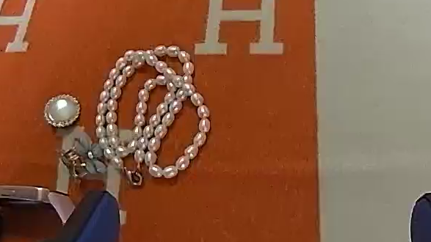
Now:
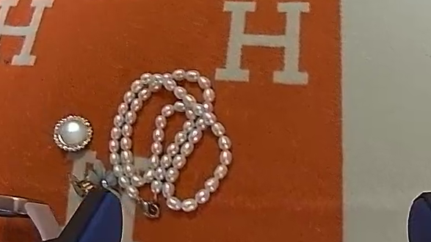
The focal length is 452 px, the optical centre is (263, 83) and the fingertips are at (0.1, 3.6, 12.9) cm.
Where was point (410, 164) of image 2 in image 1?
[384, 127]
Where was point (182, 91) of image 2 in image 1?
[163, 65]
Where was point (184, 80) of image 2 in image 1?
[165, 55]
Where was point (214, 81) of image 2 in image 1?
[194, 55]
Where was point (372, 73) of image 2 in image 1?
[346, 42]
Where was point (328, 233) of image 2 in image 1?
[305, 195]
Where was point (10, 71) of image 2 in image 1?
[5, 58]
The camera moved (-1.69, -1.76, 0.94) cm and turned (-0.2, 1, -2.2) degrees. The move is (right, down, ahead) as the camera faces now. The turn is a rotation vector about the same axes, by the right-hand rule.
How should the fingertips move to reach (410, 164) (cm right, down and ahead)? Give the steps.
Match in image 1: (384, 127)
Lens distortion: too large to triangulate
Depth ≈ 22.2 cm
Right of the camera ≈ 7.6 cm
Down from the camera ≈ 4.2 cm
Offset = (right, down, depth) - fingertips = (7.6, 4.2, 22.2) - (0.1, 3.6, 12.9) = (7.5, 0.6, 9.3) cm
Between the fingers? no
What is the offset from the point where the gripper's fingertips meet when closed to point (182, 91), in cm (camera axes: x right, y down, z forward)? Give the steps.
Match in image 1: (163, 65)
Lens distortion: small
Without the rotation = (163, 65) rotated by (0.2, -1, 2.2) degrees = (155, 59)
Parallax in y = 59 - 91 = -32 px
Pixels from centre = 59 - 83 = -24 px
Depth = (focal length × move down - pixels from centre × move ahead) / parallax = (452 × (-1.76) - (-24) × 0.94) / (-32) = (-795.52 - (-22.56)) / (-32) = -772.96 / (-32) = 24.2 cm
Right of the camera = (x - centre x) × depth / focal length = (182 - 263) × 24.2 / 452 = -4.3 cm
Down from the camera = (y - centre y) × depth / focal length = (91 - 83) × 24.2 / 452 = 0.4 cm
Offset = (right, down, depth) - fingertips = (-4.3, 0.4, 24.2) - (0.1, 3.6, 12.9) = (-4.4, -3.2, 11.3) cm
Between the fingers? no
